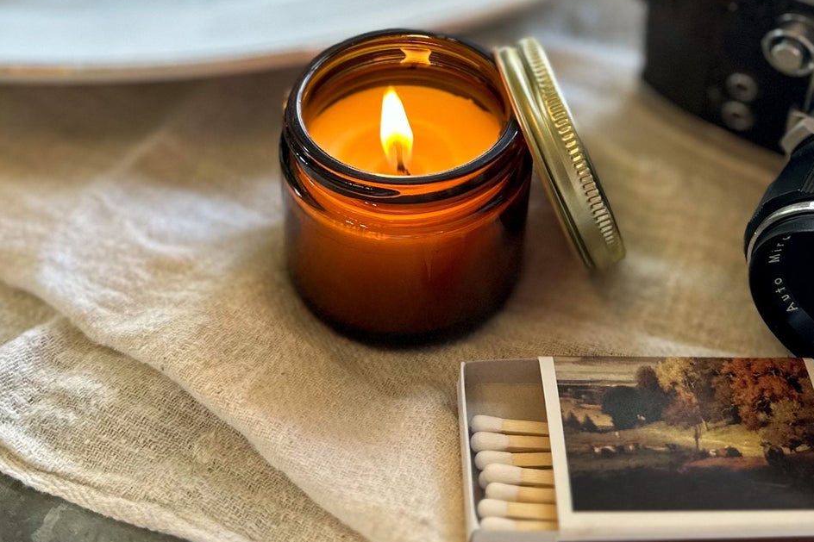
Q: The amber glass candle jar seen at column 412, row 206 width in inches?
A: 2.1 inches
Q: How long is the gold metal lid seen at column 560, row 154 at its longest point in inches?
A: 2.1 inches
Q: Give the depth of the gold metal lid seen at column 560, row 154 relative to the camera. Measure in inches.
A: 17.6 inches
